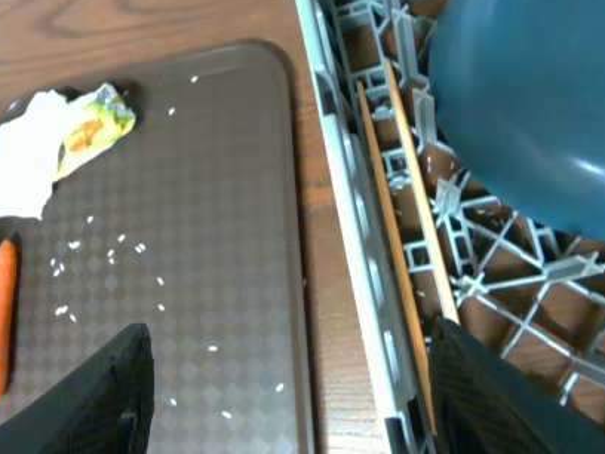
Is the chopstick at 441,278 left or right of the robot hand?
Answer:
right
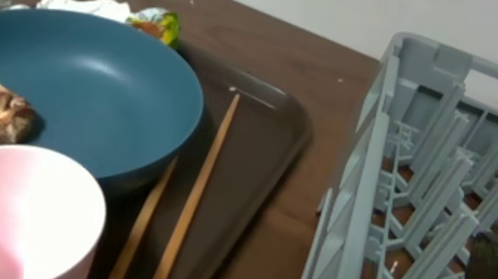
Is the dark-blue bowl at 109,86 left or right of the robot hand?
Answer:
left
